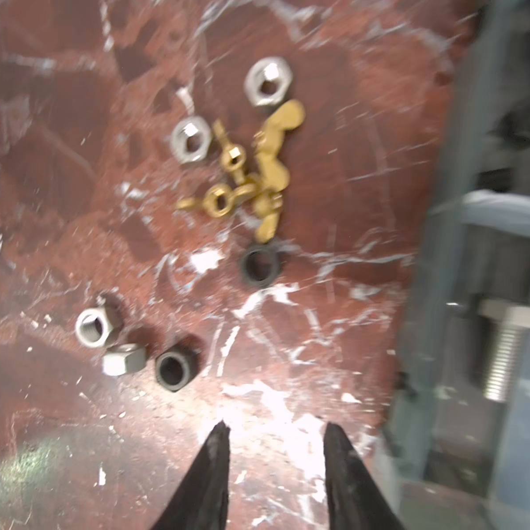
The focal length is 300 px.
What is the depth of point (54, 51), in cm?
20.4
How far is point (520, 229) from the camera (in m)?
0.154
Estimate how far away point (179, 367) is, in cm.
19.0
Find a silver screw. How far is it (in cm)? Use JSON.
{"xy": [515, 319], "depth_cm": 14.4}
